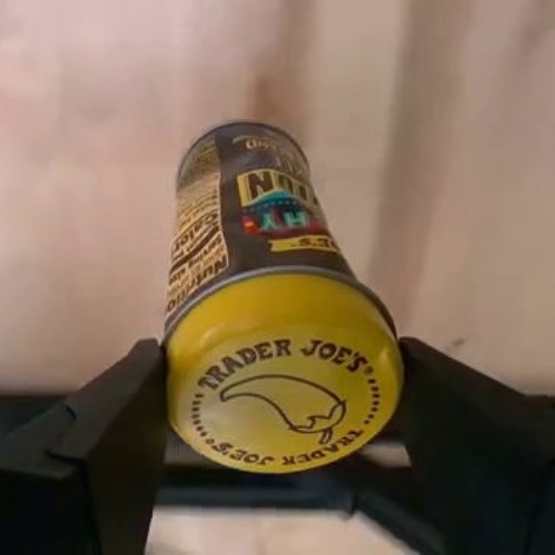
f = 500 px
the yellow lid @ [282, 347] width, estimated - 4 centimeters.
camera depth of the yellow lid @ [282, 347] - 8 centimeters.
